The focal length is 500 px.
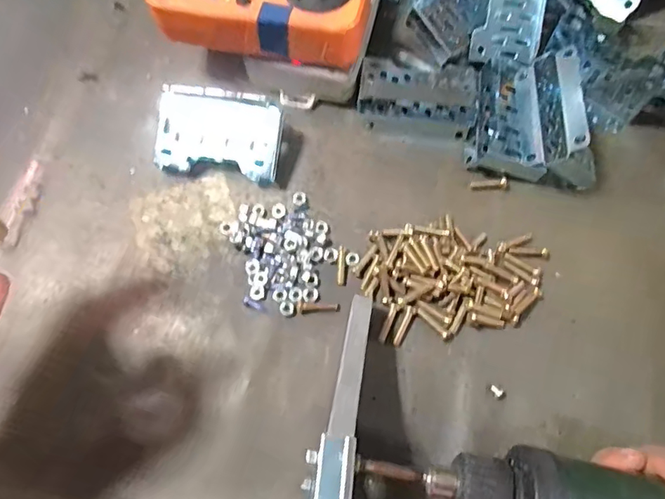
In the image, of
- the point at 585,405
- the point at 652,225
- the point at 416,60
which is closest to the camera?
the point at 585,405

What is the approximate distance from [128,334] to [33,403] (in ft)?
0.195

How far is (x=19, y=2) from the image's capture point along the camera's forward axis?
0.382 meters

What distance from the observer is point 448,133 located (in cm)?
32.9

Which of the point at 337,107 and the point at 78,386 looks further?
the point at 337,107

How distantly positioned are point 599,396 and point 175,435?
238 mm

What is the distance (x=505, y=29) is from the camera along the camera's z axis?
33.5 cm

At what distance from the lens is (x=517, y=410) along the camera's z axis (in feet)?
0.893

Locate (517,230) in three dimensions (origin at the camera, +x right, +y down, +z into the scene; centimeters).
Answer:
(11.8, -1.2, 30.9)

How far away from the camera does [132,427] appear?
0.915ft

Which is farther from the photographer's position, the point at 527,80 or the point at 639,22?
the point at 639,22

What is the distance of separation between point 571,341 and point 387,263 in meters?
0.118

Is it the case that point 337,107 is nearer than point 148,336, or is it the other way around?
point 148,336

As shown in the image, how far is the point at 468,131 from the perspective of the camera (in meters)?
0.326

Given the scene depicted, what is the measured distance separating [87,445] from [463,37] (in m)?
0.342

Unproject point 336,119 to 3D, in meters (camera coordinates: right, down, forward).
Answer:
(0.003, -0.088, 0.339)

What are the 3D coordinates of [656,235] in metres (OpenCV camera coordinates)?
(0.205, -0.009, 0.300)

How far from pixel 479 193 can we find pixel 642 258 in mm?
108

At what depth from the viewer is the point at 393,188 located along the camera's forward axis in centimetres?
32.2

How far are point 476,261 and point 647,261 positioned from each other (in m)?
0.109

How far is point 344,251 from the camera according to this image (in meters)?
0.303

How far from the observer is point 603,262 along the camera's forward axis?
29.6 centimetres

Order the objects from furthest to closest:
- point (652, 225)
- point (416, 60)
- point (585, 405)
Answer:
1. point (416, 60)
2. point (652, 225)
3. point (585, 405)
